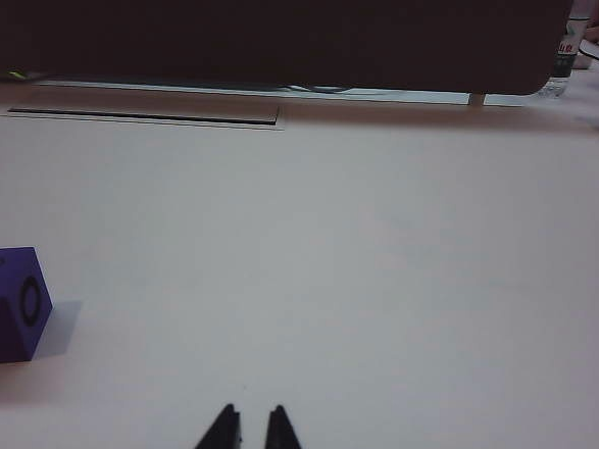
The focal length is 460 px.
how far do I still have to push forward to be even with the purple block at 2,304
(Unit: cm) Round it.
13
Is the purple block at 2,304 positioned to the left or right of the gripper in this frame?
left
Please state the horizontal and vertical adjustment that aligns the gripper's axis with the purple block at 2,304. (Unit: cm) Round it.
left by 15, down by 8
